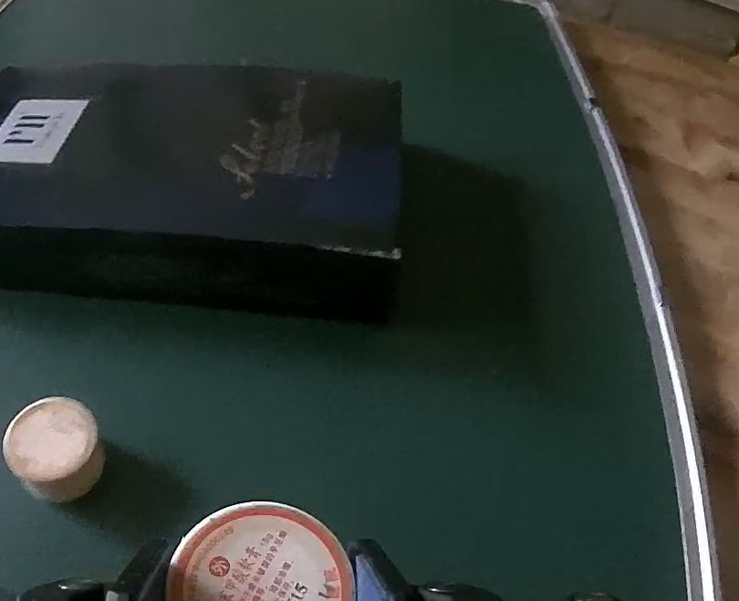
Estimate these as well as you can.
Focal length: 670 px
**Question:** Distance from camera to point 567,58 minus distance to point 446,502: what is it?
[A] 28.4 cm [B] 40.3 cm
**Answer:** A

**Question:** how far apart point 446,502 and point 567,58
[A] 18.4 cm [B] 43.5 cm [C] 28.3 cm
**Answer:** B

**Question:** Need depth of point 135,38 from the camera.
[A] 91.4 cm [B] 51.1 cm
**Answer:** B

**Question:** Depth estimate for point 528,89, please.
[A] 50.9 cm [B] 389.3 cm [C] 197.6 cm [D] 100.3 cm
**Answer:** A

